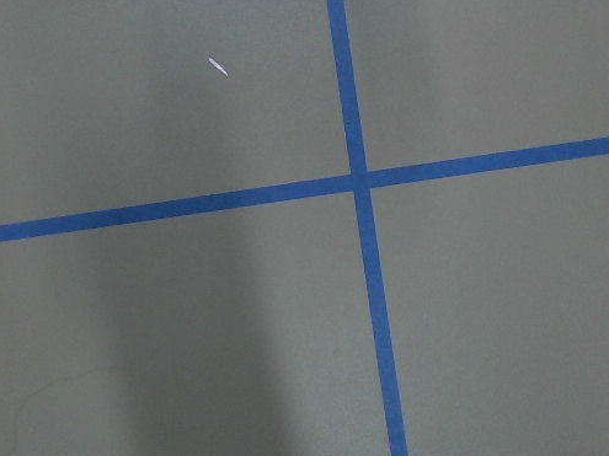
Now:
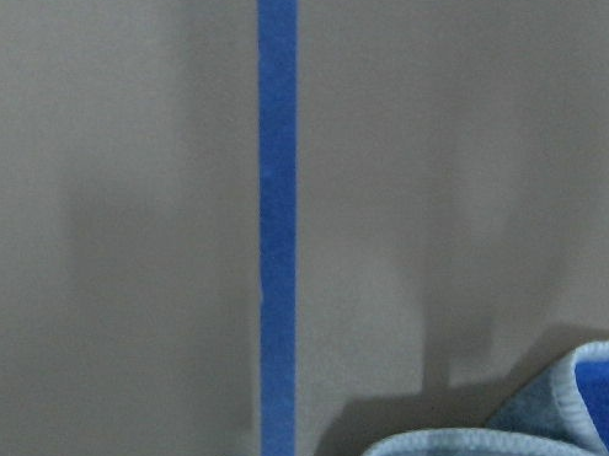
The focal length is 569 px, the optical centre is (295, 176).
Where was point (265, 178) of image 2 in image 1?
[390, 446]
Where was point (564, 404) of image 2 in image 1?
out of view
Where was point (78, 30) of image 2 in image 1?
[301, 391]
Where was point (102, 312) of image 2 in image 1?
out of view
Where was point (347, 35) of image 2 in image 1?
[417, 377]
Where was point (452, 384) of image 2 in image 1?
out of view
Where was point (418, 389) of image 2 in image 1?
out of view
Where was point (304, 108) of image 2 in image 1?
[403, 411]
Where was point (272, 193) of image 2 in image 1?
[395, 452]
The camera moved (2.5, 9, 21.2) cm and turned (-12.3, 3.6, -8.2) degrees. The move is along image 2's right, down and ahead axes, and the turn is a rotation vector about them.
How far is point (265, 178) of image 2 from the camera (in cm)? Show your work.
Same point in image 1: (390, 446)
Lens distortion: small
With the camera's turn undone = (390, 446) rotated by (12.3, -3.6, 8.2) degrees = (320, 315)
Shift in y = 315 - 178 = 137 px
Pixels from centre = 315 - 176 = 139 px
Depth = (focal length * move down - pixels from centre * move ahead) / shift = (569 * 9 - 139 * 21.2) / 137 = (5121 - 2946.8) / 137 = 2174.2 / 137 = 15.9 cm
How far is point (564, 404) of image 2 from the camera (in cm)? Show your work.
Same point in image 1: out of view, so can't triangulate
Depth by eye ≈ 15.1 cm
